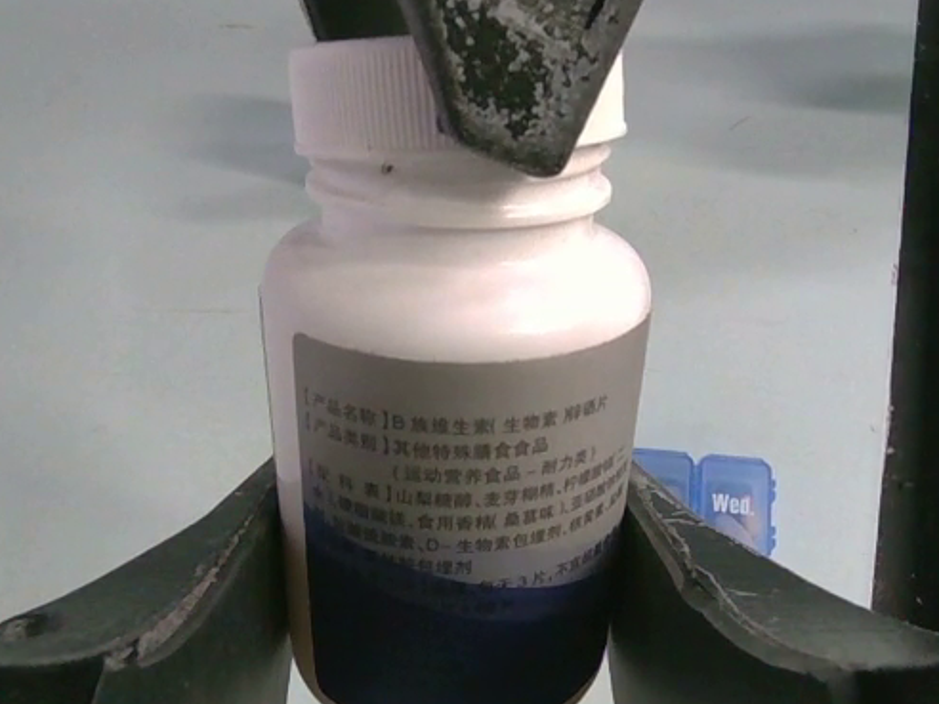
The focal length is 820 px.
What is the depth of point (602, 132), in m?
0.085
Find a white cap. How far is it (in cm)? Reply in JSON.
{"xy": [359, 84], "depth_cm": 8.3}
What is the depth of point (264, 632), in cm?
10.8
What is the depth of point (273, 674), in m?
0.114
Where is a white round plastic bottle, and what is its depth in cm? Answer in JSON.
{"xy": [455, 298], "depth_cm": 8.6}
